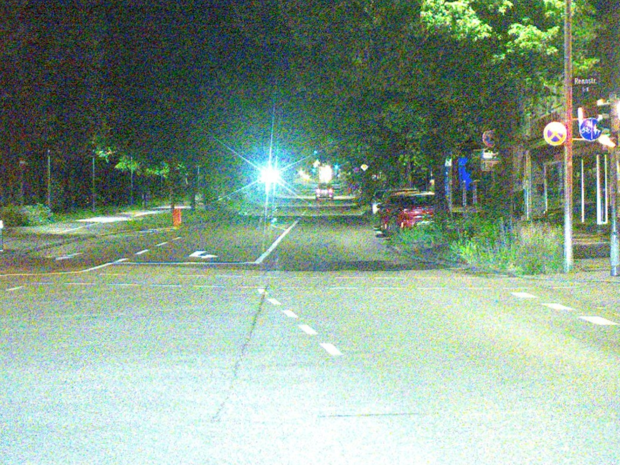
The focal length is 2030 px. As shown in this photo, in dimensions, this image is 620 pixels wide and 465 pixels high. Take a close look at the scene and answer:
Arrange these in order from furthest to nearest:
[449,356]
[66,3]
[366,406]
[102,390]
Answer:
[66,3]
[449,356]
[102,390]
[366,406]

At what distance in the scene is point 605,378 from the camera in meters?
16.8

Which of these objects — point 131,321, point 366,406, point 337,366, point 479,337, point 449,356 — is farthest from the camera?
point 131,321

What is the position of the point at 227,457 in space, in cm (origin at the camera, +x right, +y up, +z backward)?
(-47, -126, -1144)

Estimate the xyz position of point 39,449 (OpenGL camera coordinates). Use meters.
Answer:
(-1.57, -1.25, -11.76)

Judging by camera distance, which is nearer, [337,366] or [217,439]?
[217,439]

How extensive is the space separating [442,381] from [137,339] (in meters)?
5.22

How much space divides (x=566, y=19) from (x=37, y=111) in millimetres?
29527

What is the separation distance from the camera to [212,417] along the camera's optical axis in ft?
44.4

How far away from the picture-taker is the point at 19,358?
18.0m

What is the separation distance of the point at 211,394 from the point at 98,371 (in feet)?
6.95

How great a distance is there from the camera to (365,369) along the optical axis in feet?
56.9

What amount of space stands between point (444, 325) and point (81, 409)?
10.0 m

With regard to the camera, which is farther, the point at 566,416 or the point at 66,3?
the point at 66,3

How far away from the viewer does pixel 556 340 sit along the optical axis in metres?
21.4

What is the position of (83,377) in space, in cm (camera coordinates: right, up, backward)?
(-182, -116, -1630)

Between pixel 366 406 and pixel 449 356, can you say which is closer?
pixel 366 406

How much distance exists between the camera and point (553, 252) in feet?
121

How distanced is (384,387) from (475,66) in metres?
28.5

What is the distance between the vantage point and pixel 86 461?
11.2 meters

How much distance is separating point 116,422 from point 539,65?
97.9 feet

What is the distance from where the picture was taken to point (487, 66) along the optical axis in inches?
1639

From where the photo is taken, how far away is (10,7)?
60308mm
